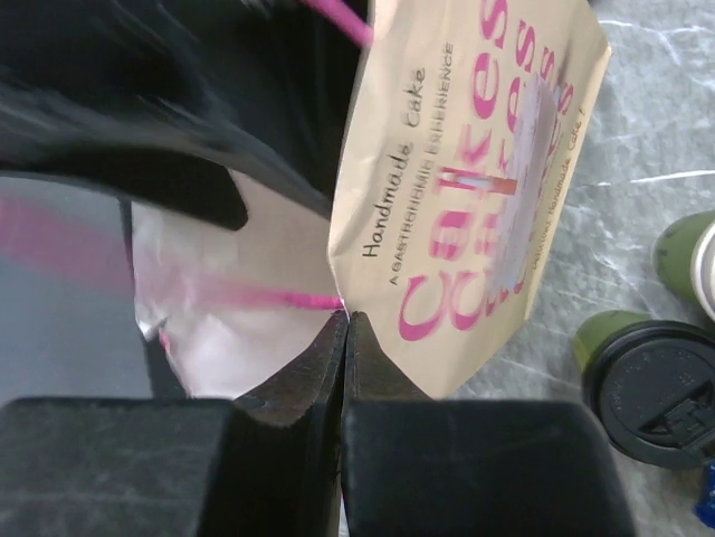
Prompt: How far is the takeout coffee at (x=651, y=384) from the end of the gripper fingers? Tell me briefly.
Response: 212 millimetres.

